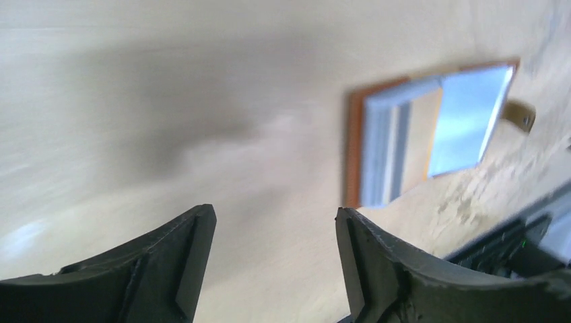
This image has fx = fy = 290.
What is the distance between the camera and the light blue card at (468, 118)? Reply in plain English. The camera is 23.6 centimetres from the light blue card at (468, 118).
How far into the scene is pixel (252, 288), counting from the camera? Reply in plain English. Roughly 23.8 centimetres from the viewpoint.
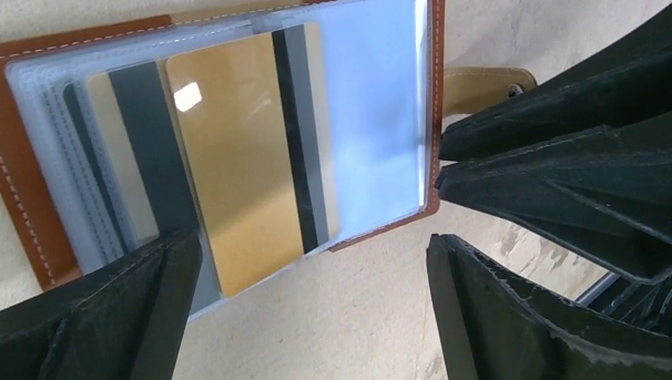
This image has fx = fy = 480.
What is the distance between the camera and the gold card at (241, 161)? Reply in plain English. The camera is 15.2 centimetres from the gold card at (241, 161).
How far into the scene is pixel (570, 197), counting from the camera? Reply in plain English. Roughly 16.0 centimetres from the viewpoint.
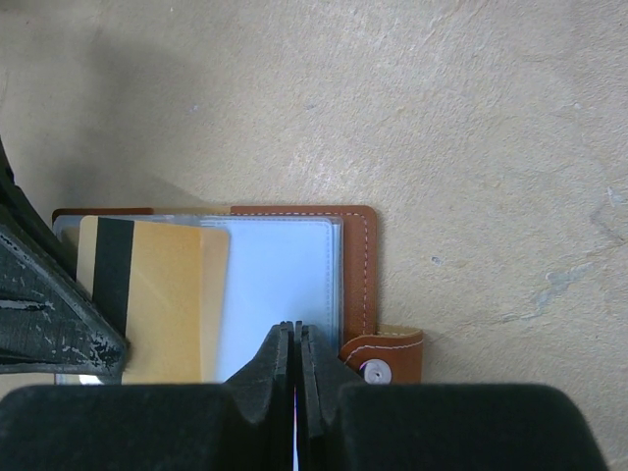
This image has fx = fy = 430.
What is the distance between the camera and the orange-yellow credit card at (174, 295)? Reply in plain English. The camera is 15.9 centimetres from the orange-yellow credit card at (174, 295).
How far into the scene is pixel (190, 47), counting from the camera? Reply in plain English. Roughly 18.1 centimetres from the viewpoint.
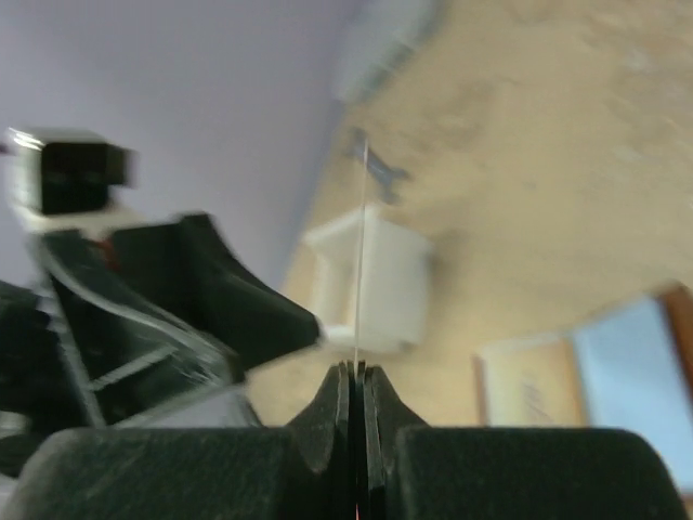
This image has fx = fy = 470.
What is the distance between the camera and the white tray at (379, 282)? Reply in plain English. The camera is 40.8 centimetres from the white tray at (379, 282).
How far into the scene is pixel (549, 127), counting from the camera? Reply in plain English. Roughly 36.4 centimetres from the viewpoint.
